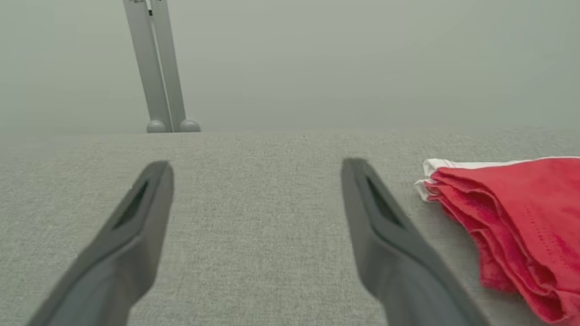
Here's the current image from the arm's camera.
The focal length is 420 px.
### Could you tell me how far apart the surface at (460, 94) and the surface at (213, 194) really are, in centimetres? A rough figure will do. Reply in plain English.
It comes to 57cm.

### Estimate the distance from the camera to the surface at (552, 233). (Unit: centimetres) A rough figure will do. Reply in plain English.
The surface at (552, 233) sits about 25cm away.

### Is the surface at (407, 321) set back farther from the camera than the surface at (213, 194)?
no

### Where along the depth axis is the surface at (121, 244), counting from the camera, in centimetres? A rough figure will do. Reply in plain English.
The camera is 8cm from the surface at (121, 244).

### I'd like the distance from the camera to the surface at (349, 290). (Unit: centimetres) A rough figure will do. Reply in plain English.
Close to 28cm.

